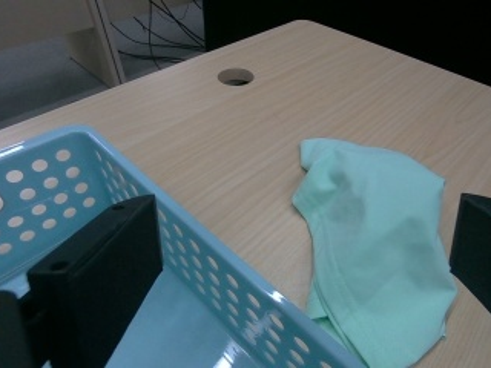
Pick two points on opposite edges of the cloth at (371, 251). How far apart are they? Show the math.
Actual size ≈ 8.7 cm
Opposite edges: (313, 258), (441, 243)
Size in pixels = √((441 - 313)² + (258 - 243)²) = 129 px
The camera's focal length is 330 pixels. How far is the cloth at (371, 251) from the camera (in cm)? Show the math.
Depth = focal length · actual size / size in pixels = 330 · 8.7 / 129 = 22.3 cm
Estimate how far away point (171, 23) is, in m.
2.176
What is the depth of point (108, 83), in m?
1.676
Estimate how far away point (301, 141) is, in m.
0.362
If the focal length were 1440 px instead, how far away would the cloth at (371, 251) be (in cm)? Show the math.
Depth = focal length · actual size / size in pixels = 1440 · 8.7 / 129 = 97.1 cm
